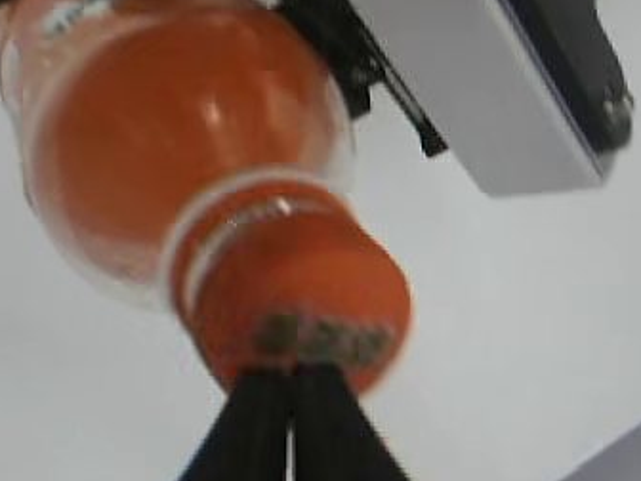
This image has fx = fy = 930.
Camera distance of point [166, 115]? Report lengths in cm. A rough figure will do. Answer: 16cm
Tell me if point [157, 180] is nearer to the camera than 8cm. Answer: no
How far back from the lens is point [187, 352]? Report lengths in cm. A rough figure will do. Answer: 41cm
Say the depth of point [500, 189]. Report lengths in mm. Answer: 184mm
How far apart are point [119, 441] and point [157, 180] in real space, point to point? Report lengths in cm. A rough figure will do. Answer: 28cm
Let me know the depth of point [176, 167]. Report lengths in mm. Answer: 154mm
